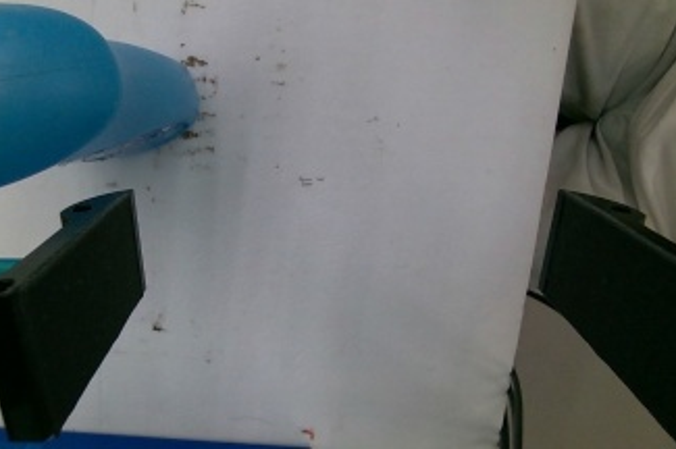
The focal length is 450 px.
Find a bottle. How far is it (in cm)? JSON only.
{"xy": [3, 94], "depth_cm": 12.0}
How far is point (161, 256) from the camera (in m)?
0.303
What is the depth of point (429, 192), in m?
0.302
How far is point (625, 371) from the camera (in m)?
0.079
